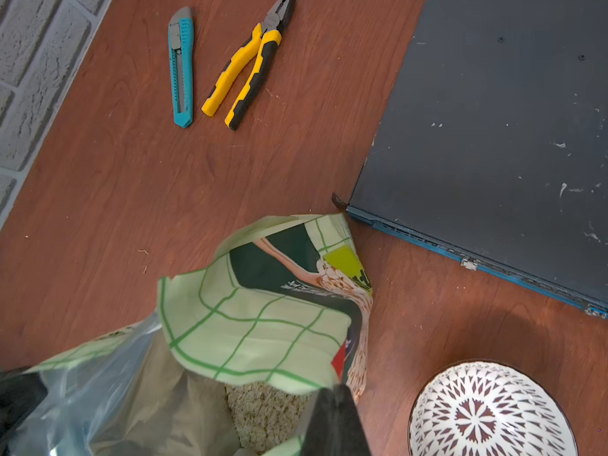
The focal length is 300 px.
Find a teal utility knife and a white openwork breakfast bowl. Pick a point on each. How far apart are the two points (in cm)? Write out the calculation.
Teal utility knife: at (182, 19), depth ≈ 40.8 cm
White openwork breakfast bowl: at (492, 446), depth ≈ 25.5 cm
Gap across the image ≈ 56.2 cm
Depth gap = 40.8 - 25.5 = 15.3 cm
Total distance = √(gap across the image² + depth gap²) = √(56.2² + 15.3²) = 58.2 cm
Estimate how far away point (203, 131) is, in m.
0.388
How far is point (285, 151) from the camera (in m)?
0.359
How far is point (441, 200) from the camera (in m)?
0.270
